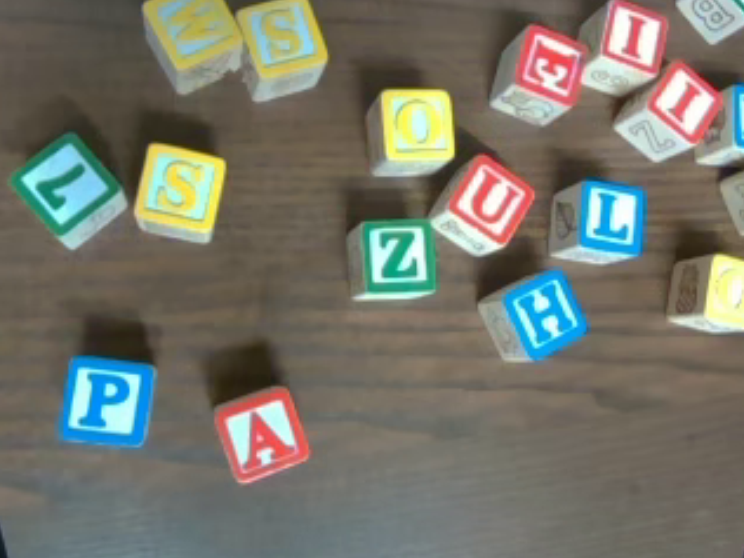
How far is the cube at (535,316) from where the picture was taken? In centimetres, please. 32.0 cm or so.
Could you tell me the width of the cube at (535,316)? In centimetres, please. About 3.9 cm, judging by the image.
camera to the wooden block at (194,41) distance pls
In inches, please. It's about 11.8 in away.
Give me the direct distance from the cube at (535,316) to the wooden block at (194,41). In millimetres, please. Approximately 177 mm.
